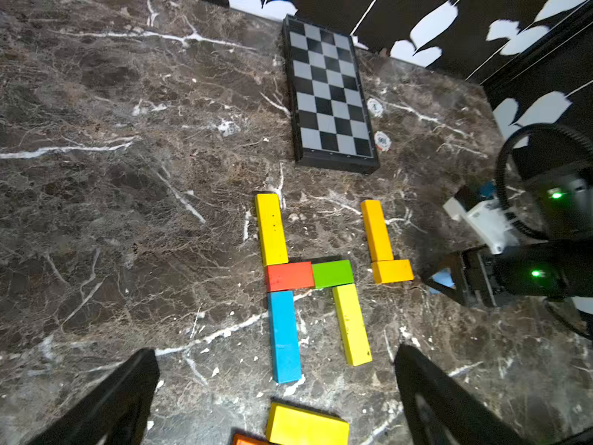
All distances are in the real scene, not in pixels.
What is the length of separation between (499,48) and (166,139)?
786mm

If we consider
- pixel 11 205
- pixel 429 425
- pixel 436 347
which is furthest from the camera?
pixel 436 347

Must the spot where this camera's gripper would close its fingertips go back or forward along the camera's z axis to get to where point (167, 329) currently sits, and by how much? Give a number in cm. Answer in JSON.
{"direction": "forward", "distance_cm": 15.9}

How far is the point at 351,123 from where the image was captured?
420mm

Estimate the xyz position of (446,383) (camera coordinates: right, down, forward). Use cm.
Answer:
(4.3, 4.3, 7.7)

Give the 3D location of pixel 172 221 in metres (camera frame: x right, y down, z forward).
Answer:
(-0.151, -0.001, 0.288)

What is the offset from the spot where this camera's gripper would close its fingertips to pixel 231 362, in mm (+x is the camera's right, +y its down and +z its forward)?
(-64, 95, 175)

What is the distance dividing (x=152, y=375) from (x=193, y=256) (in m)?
0.21

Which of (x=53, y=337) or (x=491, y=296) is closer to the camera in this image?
(x=53, y=337)

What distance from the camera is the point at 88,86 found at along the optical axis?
0.29 metres

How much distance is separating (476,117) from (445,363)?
0.55m

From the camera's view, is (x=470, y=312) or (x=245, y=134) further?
(x=470, y=312)

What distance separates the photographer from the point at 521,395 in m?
0.43

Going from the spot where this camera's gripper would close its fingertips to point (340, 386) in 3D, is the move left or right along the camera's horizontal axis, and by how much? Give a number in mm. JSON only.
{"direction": "right", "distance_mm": 61}

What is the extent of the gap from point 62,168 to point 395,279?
1.453 feet

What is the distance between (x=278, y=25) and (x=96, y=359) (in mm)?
559

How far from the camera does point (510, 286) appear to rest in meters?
0.32

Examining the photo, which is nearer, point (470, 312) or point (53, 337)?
point (53, 337)

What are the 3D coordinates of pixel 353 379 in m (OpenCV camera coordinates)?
(0.068, 0.182, 0.323)

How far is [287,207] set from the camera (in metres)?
0.36

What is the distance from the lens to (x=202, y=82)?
0.36 m

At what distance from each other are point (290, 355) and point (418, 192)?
358mm

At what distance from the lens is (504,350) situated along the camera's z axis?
44.4cm

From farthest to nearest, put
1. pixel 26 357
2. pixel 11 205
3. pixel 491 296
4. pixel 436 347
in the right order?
pixel 436 347, pixel 491 296, pixel 11 205, pixel 26 357

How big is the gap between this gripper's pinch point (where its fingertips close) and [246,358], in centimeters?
21.1

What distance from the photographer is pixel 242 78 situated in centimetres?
39.6

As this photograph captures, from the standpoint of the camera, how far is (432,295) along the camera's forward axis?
41.8 cm
